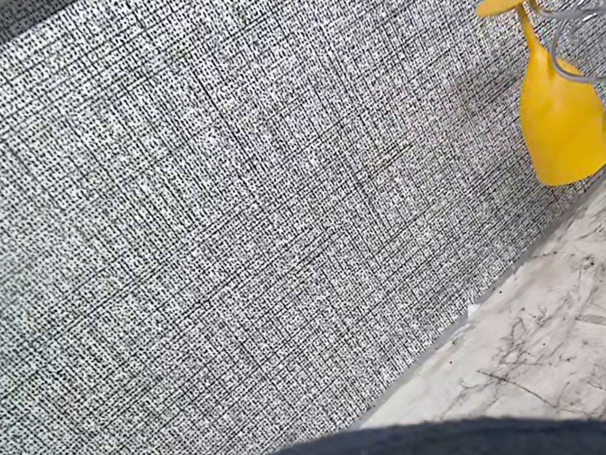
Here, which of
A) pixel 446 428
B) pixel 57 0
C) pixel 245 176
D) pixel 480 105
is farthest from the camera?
pixel 480 105

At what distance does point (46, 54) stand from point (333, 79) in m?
0.249

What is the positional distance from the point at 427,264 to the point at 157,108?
32.1 cm

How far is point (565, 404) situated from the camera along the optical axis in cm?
44.2

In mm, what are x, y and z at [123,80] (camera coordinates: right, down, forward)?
(-143, -112, 537)

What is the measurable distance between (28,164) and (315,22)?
0.920 ft

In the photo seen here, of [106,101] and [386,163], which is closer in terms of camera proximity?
[106,101]

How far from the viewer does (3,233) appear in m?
0.513

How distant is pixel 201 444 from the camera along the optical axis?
1.905 feet

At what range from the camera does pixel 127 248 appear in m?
0.547

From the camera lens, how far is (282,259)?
0.600 meters

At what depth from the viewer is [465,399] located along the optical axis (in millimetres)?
522

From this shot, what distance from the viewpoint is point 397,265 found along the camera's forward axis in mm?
649

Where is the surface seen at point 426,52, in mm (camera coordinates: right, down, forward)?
(140, -177, 643)

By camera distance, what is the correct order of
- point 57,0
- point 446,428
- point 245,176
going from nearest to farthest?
point 446,428, point 57,0, point 245,176

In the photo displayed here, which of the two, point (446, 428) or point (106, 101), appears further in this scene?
point (106, 101)

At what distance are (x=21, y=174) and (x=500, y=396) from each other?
43.6 cm

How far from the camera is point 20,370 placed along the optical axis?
0.524 meters

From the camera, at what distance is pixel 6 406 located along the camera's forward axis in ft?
1.712

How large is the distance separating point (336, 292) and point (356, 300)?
2.6 cm

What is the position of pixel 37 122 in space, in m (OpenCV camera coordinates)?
(-0.203, -0.074, 0.516)

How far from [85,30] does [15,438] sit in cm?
32.1
